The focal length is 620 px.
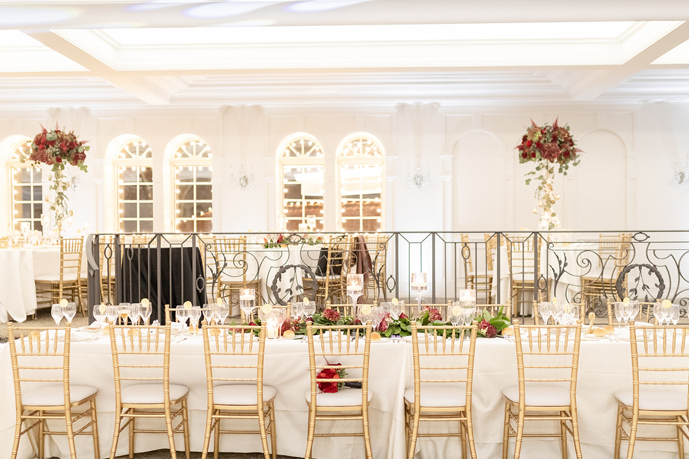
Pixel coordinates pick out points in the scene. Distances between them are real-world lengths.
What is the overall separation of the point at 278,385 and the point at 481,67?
17.0 feet

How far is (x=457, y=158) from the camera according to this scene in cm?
1072

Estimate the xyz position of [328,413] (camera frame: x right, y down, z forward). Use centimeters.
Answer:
(-10, 119, 399)

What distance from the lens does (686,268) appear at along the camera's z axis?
10605 millimetres

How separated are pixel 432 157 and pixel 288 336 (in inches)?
275

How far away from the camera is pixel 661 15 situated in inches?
207

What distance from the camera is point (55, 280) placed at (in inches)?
315

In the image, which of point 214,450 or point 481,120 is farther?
point 481,120

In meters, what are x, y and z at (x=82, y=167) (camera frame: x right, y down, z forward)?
(-3.62, -0.86, 8.61)

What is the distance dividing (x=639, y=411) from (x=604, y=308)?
3354mm

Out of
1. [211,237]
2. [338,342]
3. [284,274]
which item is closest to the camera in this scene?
[338,342]

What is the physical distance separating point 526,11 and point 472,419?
341cm

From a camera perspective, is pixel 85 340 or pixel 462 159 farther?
pixel 462 159

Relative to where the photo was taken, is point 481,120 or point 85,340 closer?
point 85,340

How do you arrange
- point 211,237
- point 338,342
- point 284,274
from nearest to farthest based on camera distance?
point 338,342 → point 284,274 → point 211,237

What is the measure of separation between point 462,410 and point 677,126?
8707 millimetres

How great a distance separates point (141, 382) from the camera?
13.8 ft

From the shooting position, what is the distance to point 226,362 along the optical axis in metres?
4.11

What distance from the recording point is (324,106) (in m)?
10.8

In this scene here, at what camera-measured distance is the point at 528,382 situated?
161 inches

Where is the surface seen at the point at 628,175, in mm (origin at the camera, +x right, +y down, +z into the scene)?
(4817, -919, 10492)

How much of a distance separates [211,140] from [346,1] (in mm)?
6314

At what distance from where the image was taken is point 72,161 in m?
8.79
